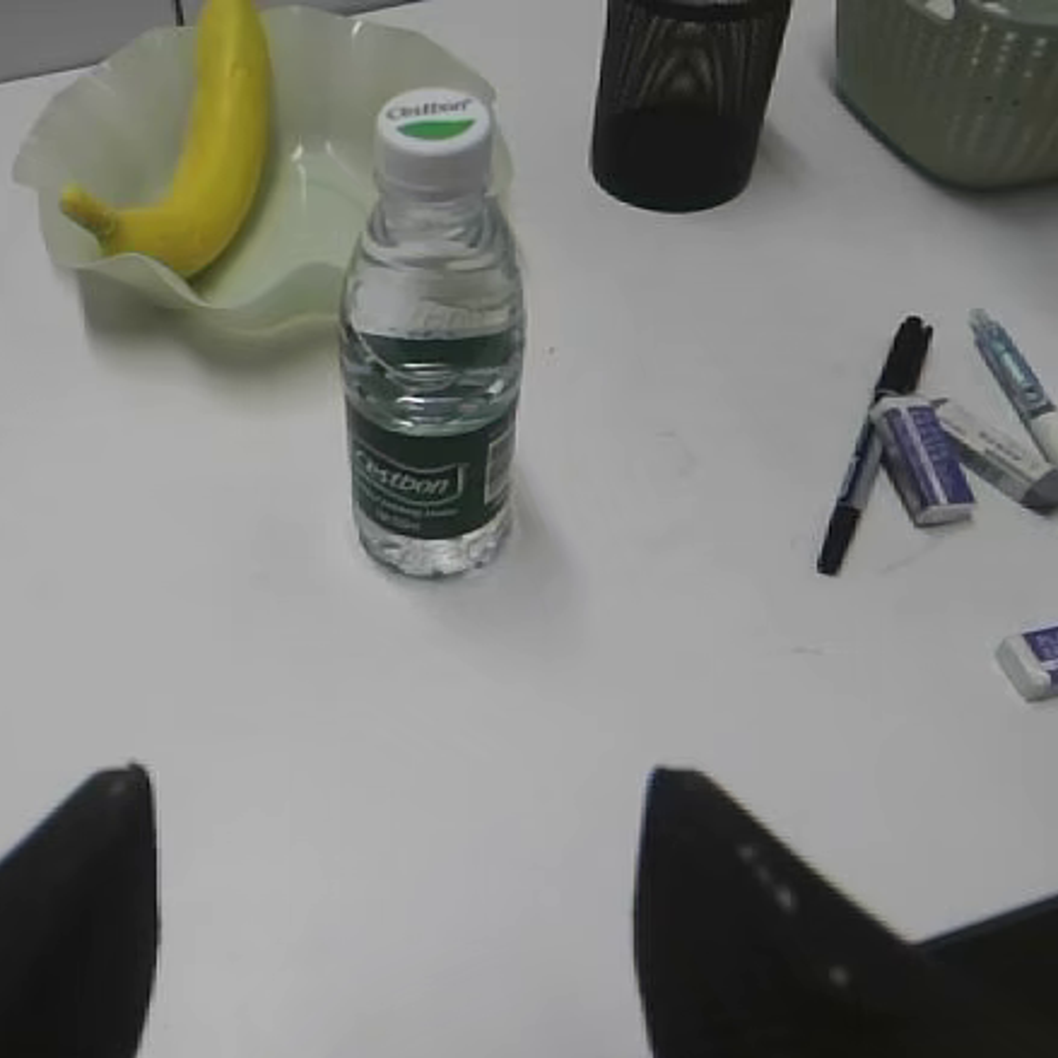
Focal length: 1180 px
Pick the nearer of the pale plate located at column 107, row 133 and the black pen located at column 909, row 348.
black pen

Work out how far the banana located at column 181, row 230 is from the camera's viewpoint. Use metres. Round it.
0.51

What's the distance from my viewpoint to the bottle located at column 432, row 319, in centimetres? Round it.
34

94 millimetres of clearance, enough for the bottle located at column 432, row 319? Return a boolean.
true

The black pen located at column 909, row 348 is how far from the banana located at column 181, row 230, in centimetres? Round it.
30

